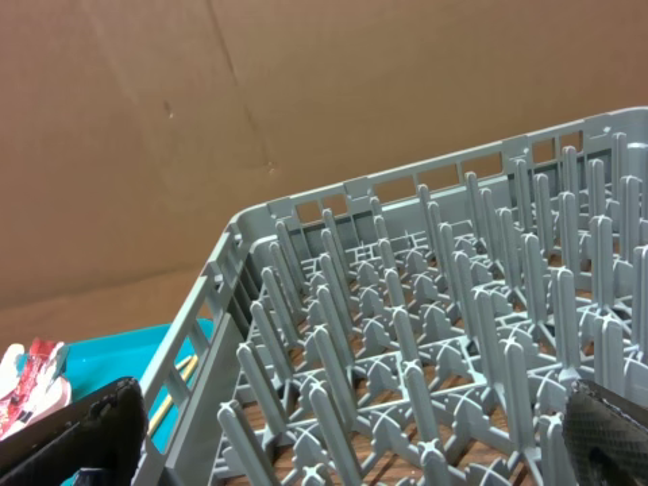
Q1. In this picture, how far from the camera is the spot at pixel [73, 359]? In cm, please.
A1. 52.8 centimeters

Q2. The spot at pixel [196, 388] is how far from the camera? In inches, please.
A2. 12.5 inches

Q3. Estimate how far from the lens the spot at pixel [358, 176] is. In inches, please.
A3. 23.3 inches

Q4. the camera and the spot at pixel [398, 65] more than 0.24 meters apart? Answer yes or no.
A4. yes

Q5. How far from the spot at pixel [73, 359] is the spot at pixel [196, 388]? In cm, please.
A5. 29.3 centimeters

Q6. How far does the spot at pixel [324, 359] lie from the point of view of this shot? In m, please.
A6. 0.282 meters

